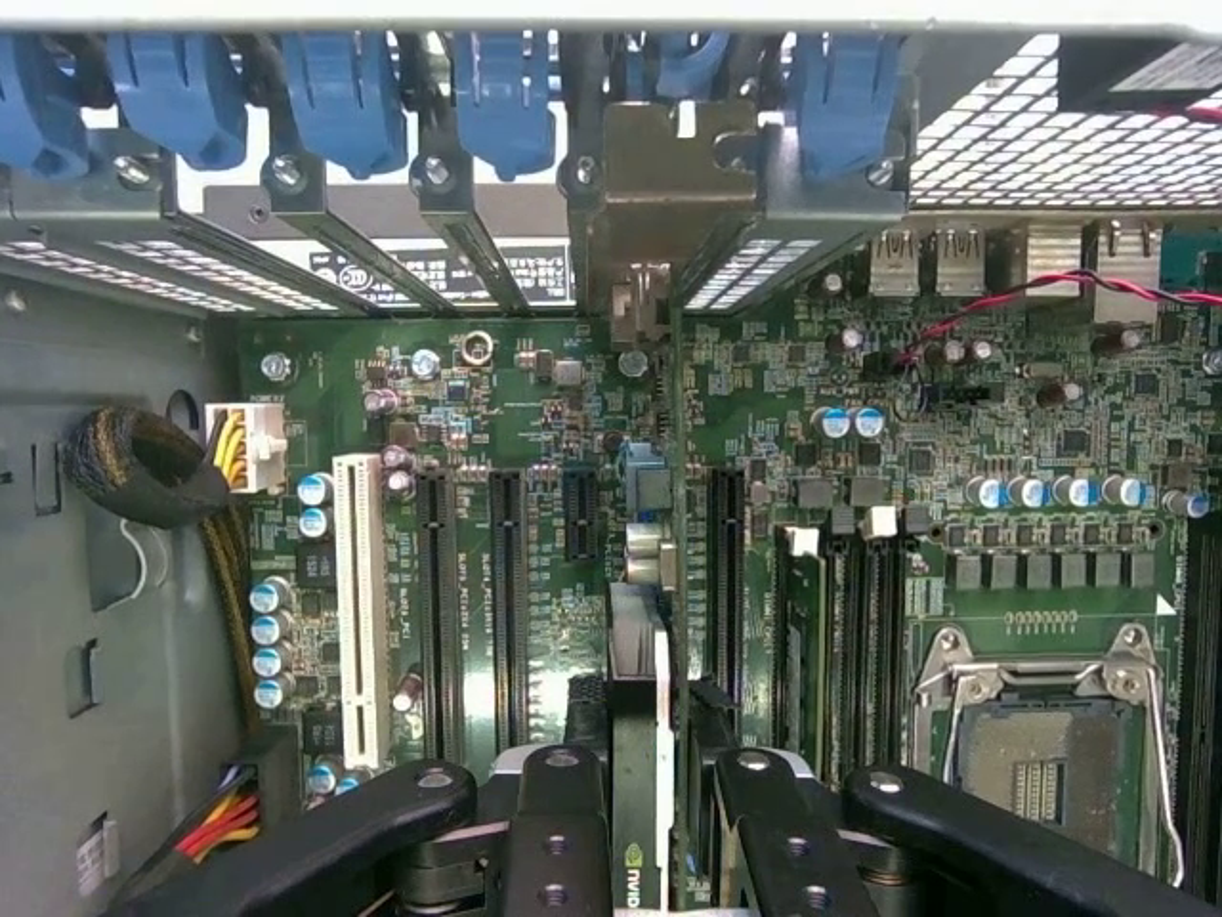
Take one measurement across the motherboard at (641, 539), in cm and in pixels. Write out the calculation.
Actual size ≈ 27.5 cm
Edge pixels: (252, 506), (1188, 586)
Size in the image = sqrt((1188 - 252)^2 + (586 - 506)^2) = 939 px
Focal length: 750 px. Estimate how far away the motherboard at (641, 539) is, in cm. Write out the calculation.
Depth = focal length * actual size / size in the image = 750 * 27.5 / 939 = 22.0 cm
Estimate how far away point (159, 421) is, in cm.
16.7
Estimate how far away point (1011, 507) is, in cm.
21.8
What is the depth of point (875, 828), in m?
0.09
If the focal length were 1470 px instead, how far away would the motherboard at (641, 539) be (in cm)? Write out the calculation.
Depth = focal length * actual size / size in the image = 1470 * 27.5 / 939 = 43.1 cm
